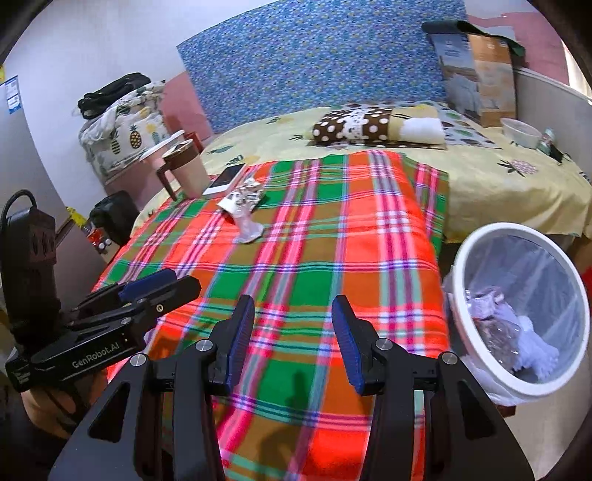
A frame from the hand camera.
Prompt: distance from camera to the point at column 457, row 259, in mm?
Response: 210 millimeters.

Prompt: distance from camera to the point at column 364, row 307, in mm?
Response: 209 millimeters.

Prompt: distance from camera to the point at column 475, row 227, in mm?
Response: 479 millimeters.

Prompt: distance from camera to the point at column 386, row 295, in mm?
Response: 212 millimeters.

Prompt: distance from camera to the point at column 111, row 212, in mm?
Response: 926 millimeters.

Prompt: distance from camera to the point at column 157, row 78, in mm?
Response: 1138 millimeters.

